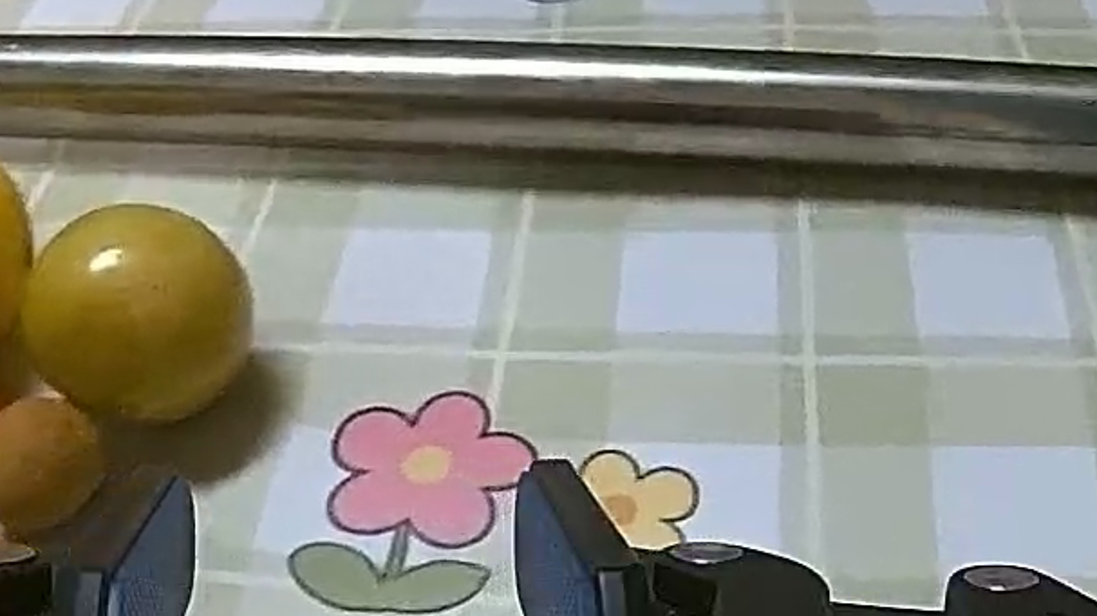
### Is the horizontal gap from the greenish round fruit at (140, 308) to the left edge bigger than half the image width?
No.

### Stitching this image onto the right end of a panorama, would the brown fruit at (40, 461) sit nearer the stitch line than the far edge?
Yes.

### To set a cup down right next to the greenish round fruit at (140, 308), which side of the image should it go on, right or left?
Left.

